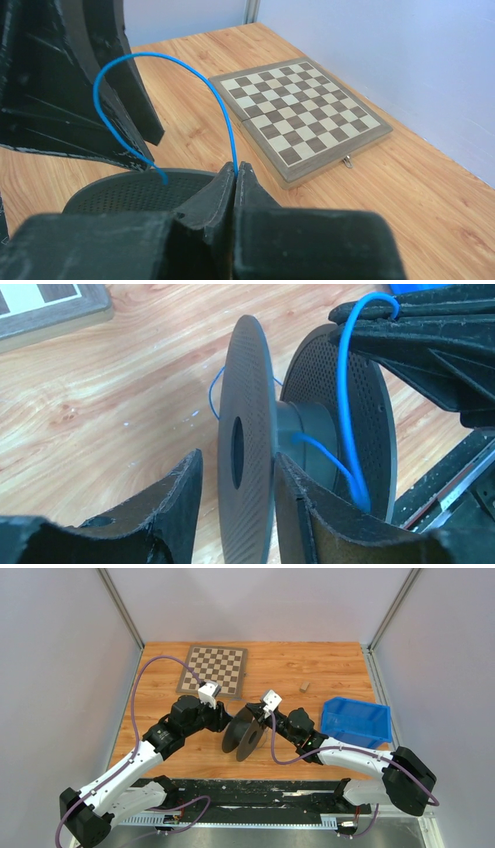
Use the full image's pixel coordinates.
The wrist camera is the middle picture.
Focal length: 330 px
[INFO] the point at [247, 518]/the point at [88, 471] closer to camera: point at [247, 518]
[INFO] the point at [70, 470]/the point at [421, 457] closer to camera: point at [70, 470]
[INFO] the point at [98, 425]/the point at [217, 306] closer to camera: point at [98, 425]
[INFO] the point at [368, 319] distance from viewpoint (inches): 5.2
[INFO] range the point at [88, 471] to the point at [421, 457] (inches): 15.2
